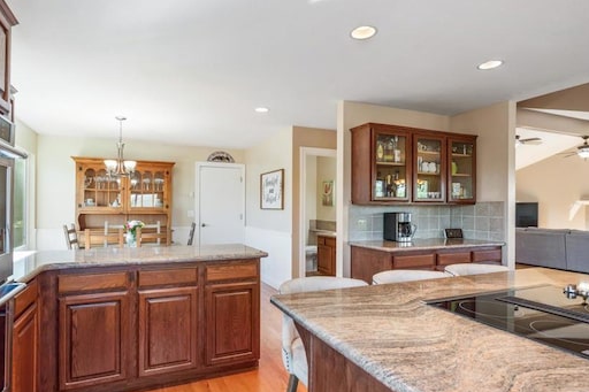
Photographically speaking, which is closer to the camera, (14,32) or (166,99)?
(14,32)

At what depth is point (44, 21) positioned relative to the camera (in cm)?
199

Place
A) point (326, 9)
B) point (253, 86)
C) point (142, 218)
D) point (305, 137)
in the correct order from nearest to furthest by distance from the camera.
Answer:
point (326, 9)
point (253, 86)
point (305, 137)
point (142, 218)

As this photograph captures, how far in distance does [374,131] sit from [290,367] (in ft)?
8.64

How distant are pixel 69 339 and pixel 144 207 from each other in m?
3.83

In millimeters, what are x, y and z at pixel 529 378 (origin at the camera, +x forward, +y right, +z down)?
(766, 504, 396)

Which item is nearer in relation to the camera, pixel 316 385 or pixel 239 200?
pixel 316 385

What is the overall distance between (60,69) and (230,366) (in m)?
2.70

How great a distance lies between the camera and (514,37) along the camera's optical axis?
241 centimetres

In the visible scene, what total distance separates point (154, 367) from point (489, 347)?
6.69 ft

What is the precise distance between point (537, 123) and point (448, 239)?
2.10 m

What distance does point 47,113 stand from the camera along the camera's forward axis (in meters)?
3.95

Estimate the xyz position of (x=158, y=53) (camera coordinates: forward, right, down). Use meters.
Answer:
(2.46, -1.00, -1.03)

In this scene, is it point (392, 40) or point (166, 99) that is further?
point (166, 99)

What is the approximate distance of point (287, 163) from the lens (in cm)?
484

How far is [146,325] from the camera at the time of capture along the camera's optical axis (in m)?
2.16

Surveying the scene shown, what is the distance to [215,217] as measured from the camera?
20.3ft

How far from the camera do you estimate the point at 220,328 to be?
2383 mm

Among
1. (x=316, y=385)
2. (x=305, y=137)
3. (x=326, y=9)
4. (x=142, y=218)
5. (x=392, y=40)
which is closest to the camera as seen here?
(x=316, y=385)

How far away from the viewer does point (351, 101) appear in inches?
147

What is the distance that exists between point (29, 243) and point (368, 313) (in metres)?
5.53

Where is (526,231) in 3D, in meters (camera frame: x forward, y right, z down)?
(6.64, 4.25, 0.67)

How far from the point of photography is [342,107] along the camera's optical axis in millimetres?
3730
